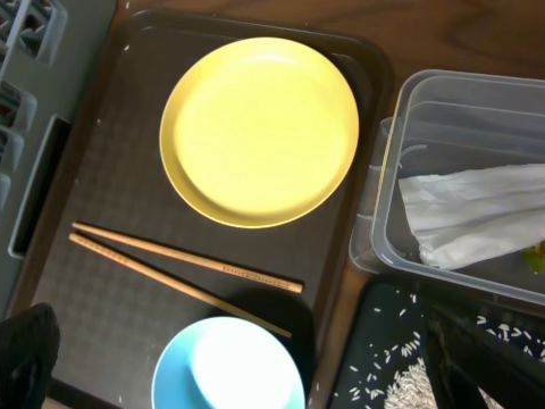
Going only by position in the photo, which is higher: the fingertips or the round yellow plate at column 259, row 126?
the round yellow plate at column 259, row 126

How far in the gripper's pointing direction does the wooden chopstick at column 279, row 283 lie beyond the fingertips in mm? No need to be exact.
200 millimeters

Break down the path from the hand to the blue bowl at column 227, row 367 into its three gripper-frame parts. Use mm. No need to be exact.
8 millimeters to the left, then 192 millimeters down, then 160 millimeters forward

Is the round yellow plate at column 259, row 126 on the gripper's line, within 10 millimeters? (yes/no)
no

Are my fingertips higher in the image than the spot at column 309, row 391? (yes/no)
yes

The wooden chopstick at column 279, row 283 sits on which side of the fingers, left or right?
right

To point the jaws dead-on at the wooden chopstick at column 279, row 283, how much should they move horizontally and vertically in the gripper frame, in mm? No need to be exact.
39 millimeters to the right, then 132 millimeters down

